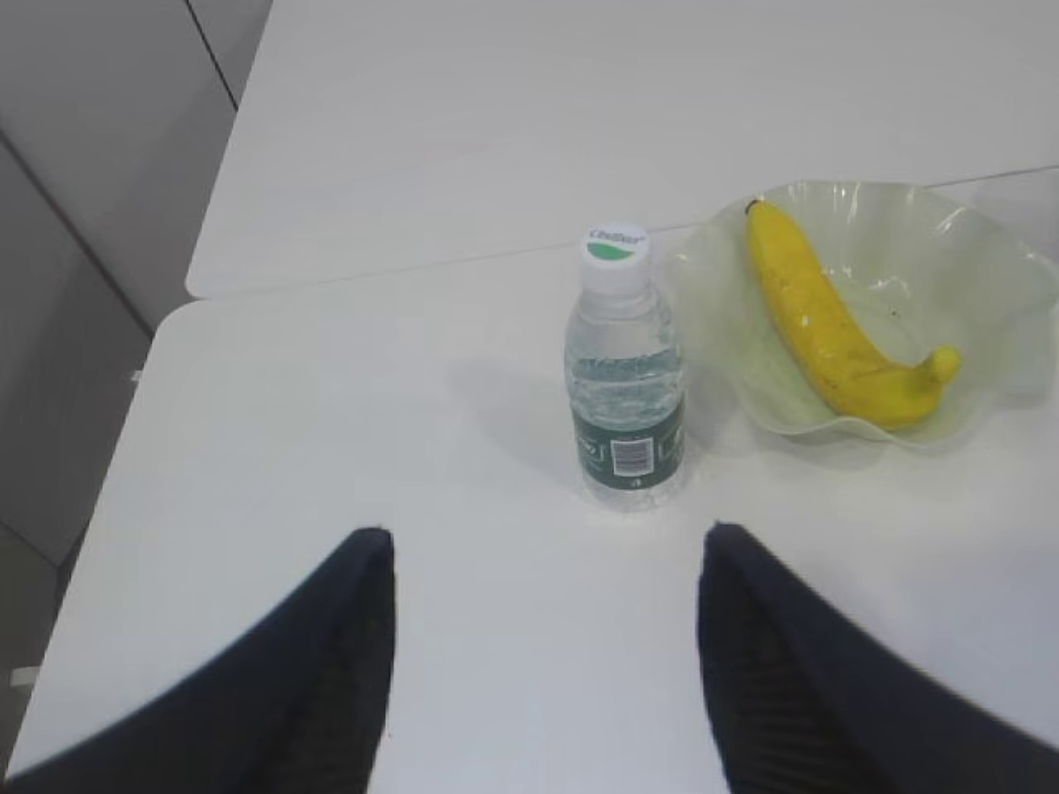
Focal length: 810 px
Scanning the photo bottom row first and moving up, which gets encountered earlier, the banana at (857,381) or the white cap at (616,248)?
the banana
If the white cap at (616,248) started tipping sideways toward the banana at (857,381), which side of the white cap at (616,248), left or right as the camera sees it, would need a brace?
right
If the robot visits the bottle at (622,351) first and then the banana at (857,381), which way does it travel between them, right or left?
right
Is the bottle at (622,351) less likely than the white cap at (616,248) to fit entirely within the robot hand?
yes
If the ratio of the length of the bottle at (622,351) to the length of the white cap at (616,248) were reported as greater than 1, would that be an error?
no
